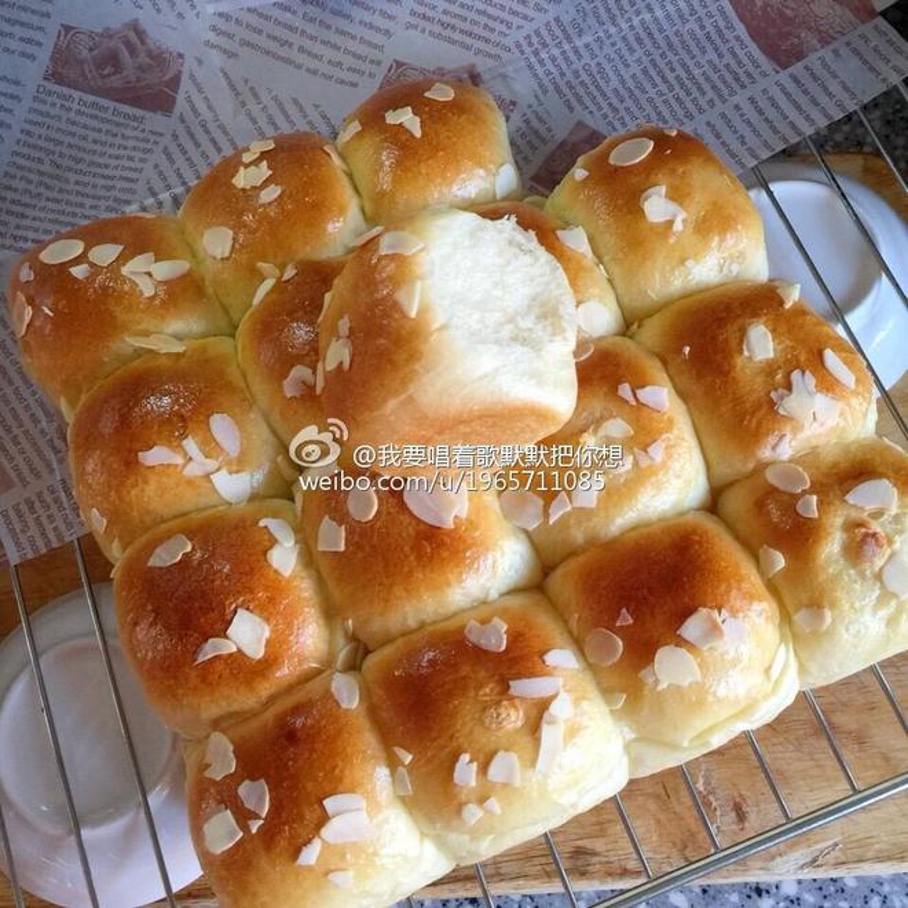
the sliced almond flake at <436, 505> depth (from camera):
430mm
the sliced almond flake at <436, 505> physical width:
11mm
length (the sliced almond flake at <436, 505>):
17mm
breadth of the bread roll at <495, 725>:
59mm
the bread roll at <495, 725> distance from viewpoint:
413mm
